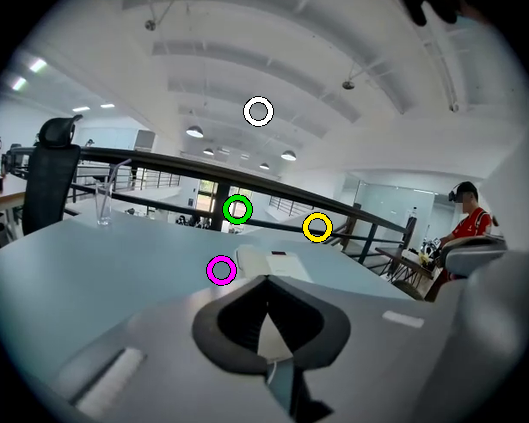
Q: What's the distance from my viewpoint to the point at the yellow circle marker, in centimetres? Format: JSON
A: {"estimate_cm": 269}
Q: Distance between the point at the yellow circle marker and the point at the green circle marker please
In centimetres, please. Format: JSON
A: {"estimate_cm": 703}
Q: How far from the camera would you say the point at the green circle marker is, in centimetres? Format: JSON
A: {"estimate_cm": 902}
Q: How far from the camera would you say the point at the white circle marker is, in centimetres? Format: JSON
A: {"estimate_cm": 386}
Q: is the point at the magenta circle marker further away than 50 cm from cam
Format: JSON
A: {"estimate": false}
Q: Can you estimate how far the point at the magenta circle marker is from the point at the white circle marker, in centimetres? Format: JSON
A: {"estimate_cm": 508}
